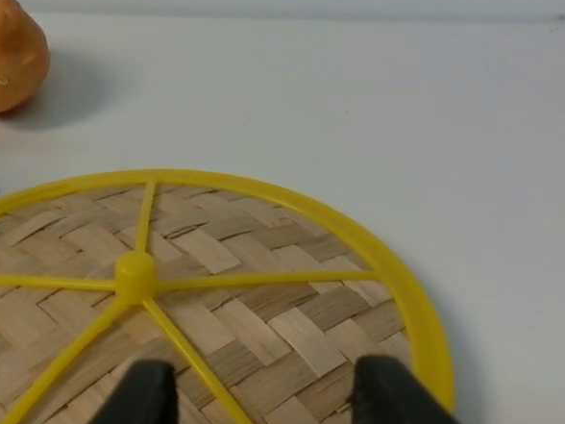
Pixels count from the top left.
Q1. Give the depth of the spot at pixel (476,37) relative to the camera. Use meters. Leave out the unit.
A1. 0.552

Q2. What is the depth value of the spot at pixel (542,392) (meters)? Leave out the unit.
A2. 0.316

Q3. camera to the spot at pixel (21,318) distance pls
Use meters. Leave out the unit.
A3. 0.310

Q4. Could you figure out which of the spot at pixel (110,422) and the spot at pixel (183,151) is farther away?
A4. spot at pixel (183,151)

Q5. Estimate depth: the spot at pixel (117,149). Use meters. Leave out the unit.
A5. 0.436

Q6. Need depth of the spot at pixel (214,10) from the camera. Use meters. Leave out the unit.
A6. 0.574

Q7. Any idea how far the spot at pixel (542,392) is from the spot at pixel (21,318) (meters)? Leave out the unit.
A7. 0.187

